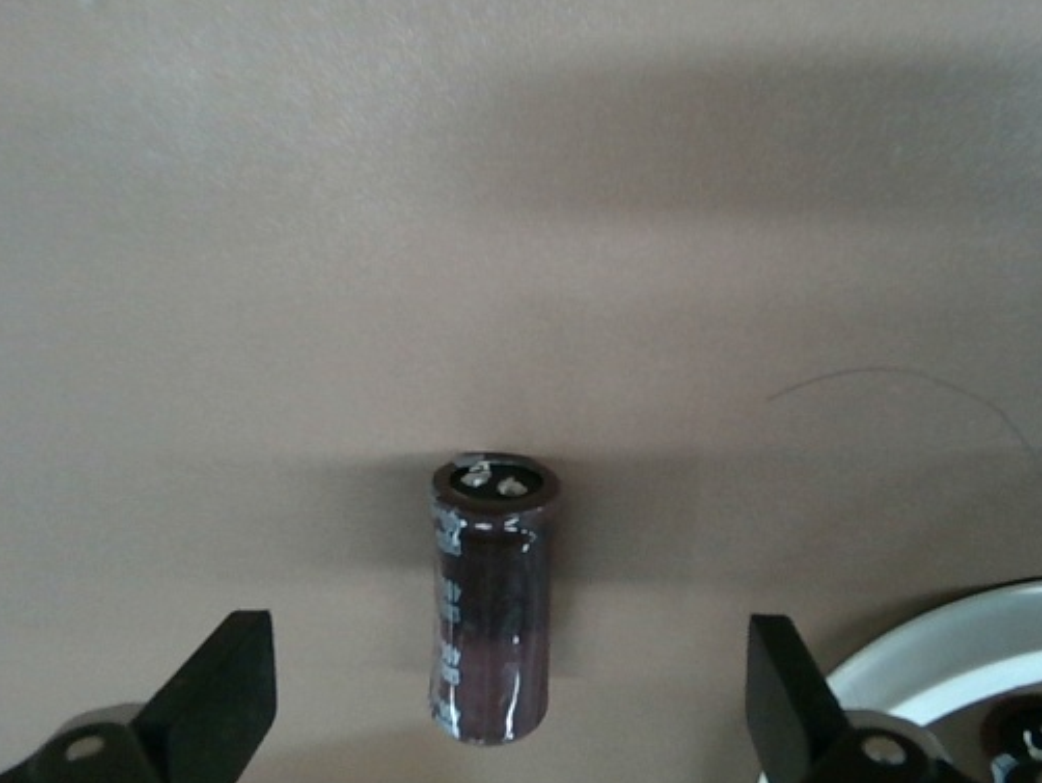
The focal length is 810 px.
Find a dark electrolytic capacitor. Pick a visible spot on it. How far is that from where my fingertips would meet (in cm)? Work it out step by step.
Where the fingertips would meet: pixel (510, 657), depth: about 16.4 cm
Dark electrolytic capacitor: pixel (492, 595), depth: about 17.6 cm
Ahead = object depth - fingertip depth = 17.6 - 16.4 = 1.2 cm
Right of the fingertips: about -0.5 cm
Down from the fingertips: about -0.9 cm
Distance = sqrt(ahead^2 + right^2 + down^2) = sqrt(1.2^2 + (-0.5)^2 + (-0.9)^2) = 1.6 cm
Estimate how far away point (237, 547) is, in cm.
20.9
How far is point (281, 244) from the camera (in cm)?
18.5
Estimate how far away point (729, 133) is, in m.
0.170
